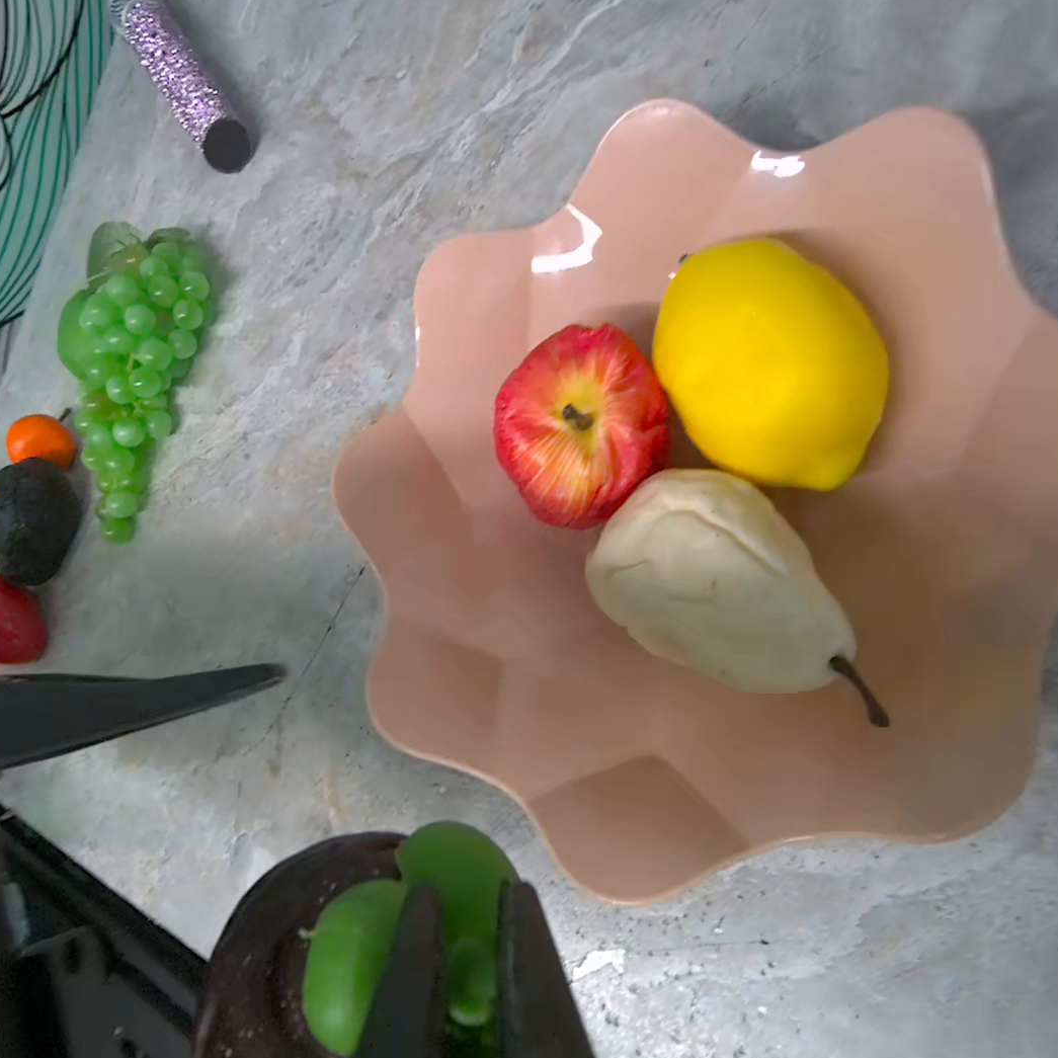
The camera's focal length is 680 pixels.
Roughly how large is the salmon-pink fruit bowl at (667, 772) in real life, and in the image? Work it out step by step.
Real size ≈ 23.7 cm
Edges: (572, 878), (900, 111)
Apparent size = √((900 - 572)² + (878 - 111)²) = 834 px
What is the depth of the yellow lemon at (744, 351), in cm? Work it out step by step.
Real size ≈ 7.5 cm
Edges: (660, 309), (880, 419)
Apparent size = √((880 - 660)² + (419 - 309)²) = 246 px
Depth = focal length · real size / apparent size = 680 · 7.5 / 246 = 20.7 cm
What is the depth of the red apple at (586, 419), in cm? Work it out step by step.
Real size ≈ 6.0 cm
Edges: (514, 480), (651, 366)
Apparent size = √((651 - 514)² + (480 - 366)²) = 178 px
Depth = focal length · real size / apparent size = 680 · 6.0 / 178 = 22.9 cm
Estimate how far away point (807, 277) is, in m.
0.206
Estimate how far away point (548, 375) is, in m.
0.236
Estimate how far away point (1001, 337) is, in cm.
19.8
